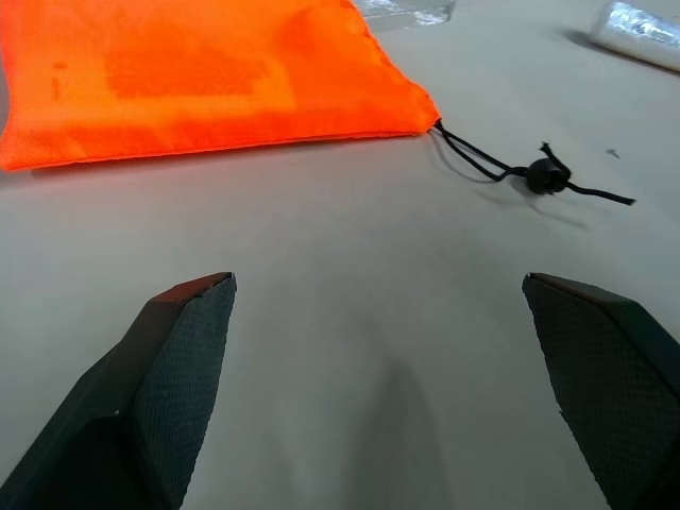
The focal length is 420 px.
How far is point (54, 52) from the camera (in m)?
0.177
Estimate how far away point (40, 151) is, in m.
0.150
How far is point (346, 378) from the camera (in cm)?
11.8
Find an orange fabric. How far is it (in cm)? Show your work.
Position in the image: (114, 79)
Opposite edges: (9, 85), (415, 85)
Span in the image = 415 - 9 = 406 px
Physical span ≈ 17.5 cm
Depth = focal length · physical span / span in the image = 420 · 17.5 / 406 = 18.1 cm
